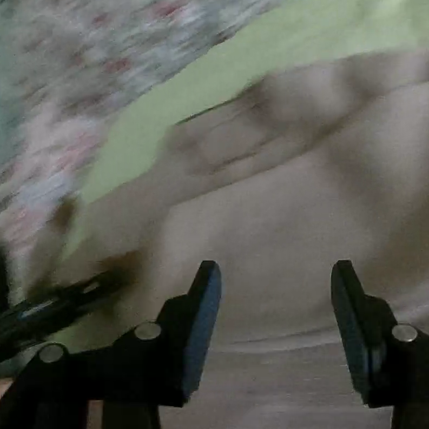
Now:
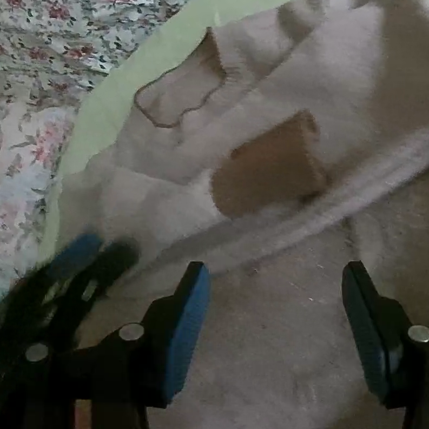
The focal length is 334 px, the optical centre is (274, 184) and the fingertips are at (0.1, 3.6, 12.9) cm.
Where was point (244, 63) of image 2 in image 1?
[299, 118]
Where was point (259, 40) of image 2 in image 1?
[316, 94]
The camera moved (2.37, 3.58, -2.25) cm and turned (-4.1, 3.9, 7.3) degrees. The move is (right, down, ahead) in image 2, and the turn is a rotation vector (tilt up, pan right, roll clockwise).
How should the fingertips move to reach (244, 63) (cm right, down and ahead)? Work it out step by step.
Match in image 1: (299, 118)
Lens distortion: too large to triangulate
Depth by eye ≈ 29.3 cm
Right of the camera ≈ -2.8 cm
Down from the camera ≈ -11.1 cm
Offset = (right, down, depth) − fingertips = (-2.8, -11.1, 29.3) − (0.1, 3.6, 12.9) = (-2.9, -14.7, 16.4) cm
Is that point where the fingertips would close? no
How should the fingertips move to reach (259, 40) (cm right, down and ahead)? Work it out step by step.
Match in image 1: (316, 94)
Lens distortion: too large to triangulate
Depth by eye ≈ 27.9 cm
Right of the camera ≈ -1.3 cm
Down from the camera ≈ -12.9 cm
Offset = (right, down, depth) − fingertips = (-1.3, -12.9, 27.9) − (0.1, 3.6, 12.9) = (-1.4, -16.5, 15.0) cm
Is that point where the fingertips would close? no
